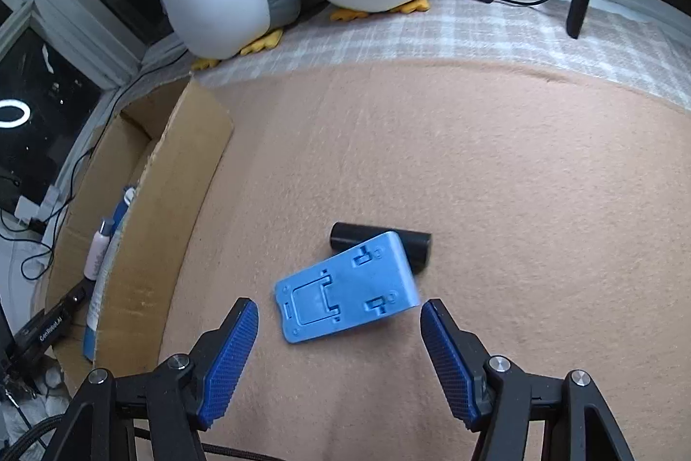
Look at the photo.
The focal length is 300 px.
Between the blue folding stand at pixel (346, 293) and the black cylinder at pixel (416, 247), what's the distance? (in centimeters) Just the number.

4.0

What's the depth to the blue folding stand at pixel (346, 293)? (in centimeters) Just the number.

14.2

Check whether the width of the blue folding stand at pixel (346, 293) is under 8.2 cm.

yes

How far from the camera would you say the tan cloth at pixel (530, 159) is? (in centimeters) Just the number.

14.6

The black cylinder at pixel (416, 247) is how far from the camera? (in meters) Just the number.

0.139

